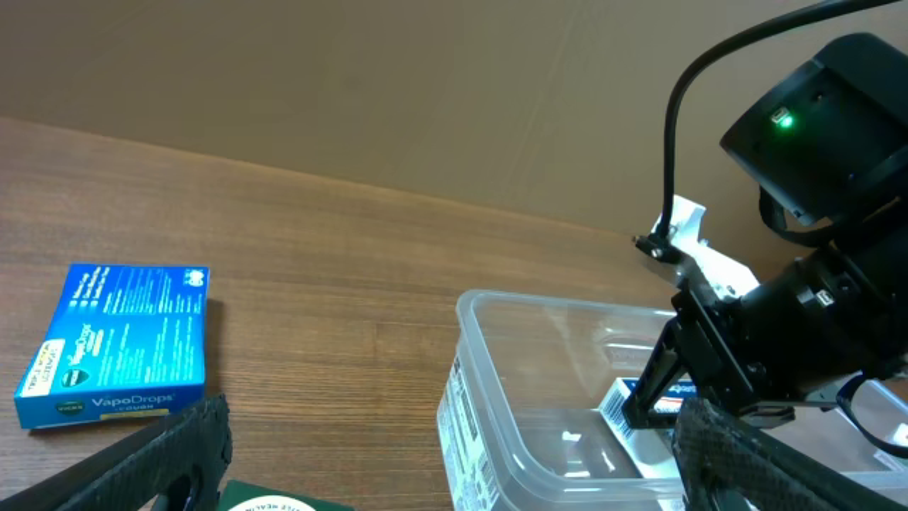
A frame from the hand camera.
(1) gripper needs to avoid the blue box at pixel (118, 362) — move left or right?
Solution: right
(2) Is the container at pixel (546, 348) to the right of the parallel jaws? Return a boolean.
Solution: true
